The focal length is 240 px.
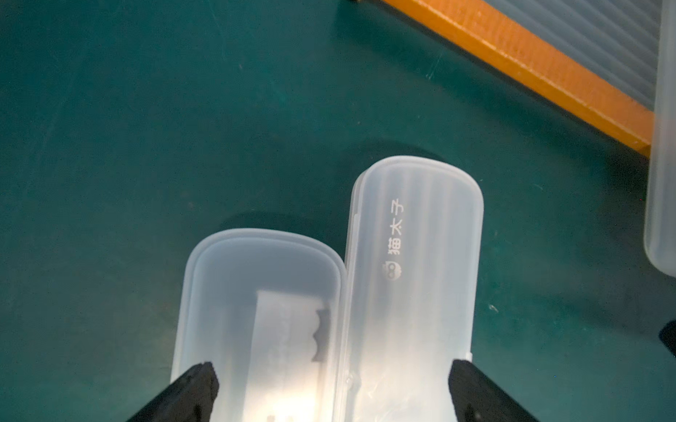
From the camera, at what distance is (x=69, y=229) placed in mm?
104

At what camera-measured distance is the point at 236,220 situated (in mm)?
120

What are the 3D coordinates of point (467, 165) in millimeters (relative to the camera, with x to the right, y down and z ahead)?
(79, -25, 152)

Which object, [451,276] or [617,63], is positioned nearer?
[451,276]

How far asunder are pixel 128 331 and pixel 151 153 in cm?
7.7

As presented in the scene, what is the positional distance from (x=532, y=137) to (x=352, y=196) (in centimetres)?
12.8

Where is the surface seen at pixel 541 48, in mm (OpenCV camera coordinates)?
(110, -82, 140)

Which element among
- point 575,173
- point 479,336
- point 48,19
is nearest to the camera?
point 48,19

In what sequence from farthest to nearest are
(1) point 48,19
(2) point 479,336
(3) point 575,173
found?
(3) point 575,173 > (2) point 479,336 > (1) point 48,19

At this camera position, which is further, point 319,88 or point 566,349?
point 566,349

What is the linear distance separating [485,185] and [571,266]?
8.5 cm

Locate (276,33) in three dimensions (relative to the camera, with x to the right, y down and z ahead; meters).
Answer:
(-0.032, -0.084, 0.129)

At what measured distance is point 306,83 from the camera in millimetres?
131

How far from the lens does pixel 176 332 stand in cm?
11.2

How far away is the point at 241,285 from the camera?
108 mm

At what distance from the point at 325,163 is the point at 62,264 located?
126 mm

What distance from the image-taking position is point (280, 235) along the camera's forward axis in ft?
0.378

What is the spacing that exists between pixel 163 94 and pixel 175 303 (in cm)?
9.2

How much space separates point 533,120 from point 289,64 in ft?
0.514

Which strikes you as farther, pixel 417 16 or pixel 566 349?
pixel 566 349

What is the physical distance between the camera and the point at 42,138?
10.4 centimetres

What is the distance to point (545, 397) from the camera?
6.27 inches

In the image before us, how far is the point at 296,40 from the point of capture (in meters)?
0.131
